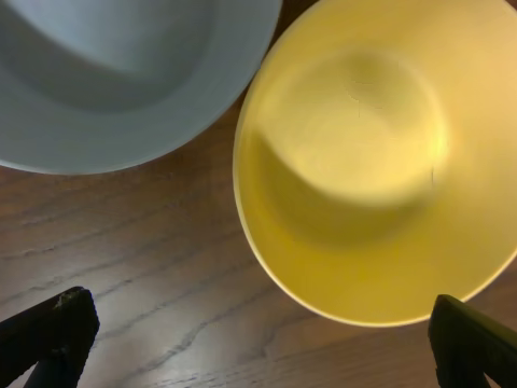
* **gripper move toward the white bowl near [70, 86] (cm):** left: 7.3, then up: 5.2, then forward: 6.8
* **TCP to the yellow bowl near [397, 143] along tool axis (cm):** 8.7
* **offset from gripper axis to the yellow bowl near [397, 143] (cm):** right: 6.5, then up: 2.4
